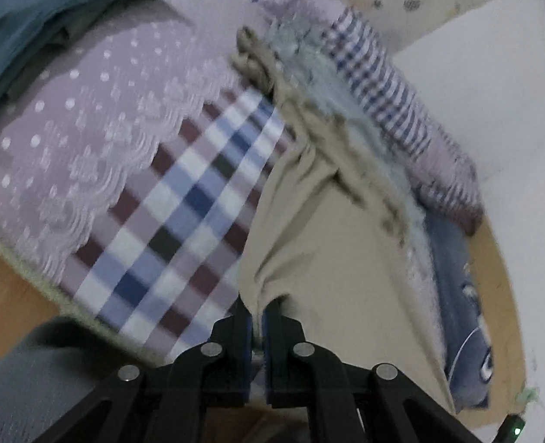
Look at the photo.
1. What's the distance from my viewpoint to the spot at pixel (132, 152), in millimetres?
About 189 millimetres.
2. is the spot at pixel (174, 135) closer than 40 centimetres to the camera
Yes.
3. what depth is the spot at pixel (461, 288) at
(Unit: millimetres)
About 895 millimetres.
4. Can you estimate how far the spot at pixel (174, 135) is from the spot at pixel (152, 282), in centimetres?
About 13.1 centimetres.
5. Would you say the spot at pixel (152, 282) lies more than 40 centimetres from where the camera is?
No.
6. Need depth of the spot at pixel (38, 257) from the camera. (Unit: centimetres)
About 14.7 centimetres.
